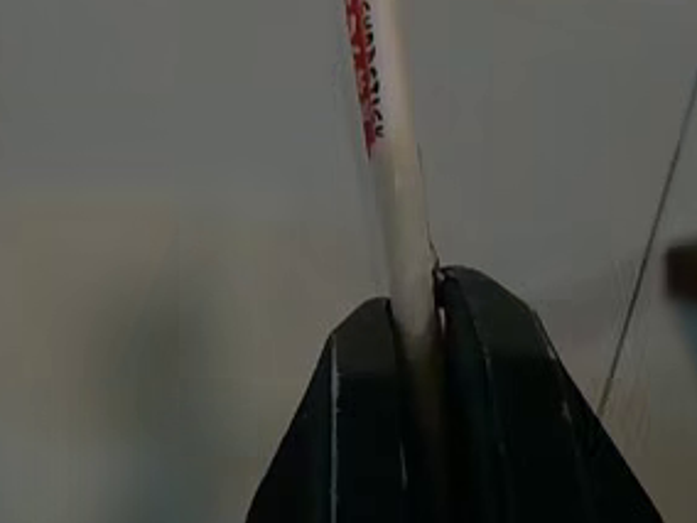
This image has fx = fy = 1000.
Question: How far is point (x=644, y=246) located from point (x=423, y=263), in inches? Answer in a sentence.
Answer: Between point (x=644, y=246) and point (x=423, y=263), the distance is 29.1 in.

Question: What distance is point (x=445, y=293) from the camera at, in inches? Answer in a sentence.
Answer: Point (x=445, y=293) has a depth from the camera of 3.8 in.

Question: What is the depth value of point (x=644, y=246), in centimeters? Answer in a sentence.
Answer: Point (x=644, y=246) lies at roughly 80.3 cm from the camera.

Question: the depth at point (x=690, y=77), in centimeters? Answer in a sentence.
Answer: The depth of point (x=690, y=77) is 78.3 cm.

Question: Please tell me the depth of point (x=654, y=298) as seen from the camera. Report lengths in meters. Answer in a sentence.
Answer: Measured from the camera, point (x=654, y=298) is 0.820 m away.

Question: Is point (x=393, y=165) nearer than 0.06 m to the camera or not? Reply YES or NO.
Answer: NO

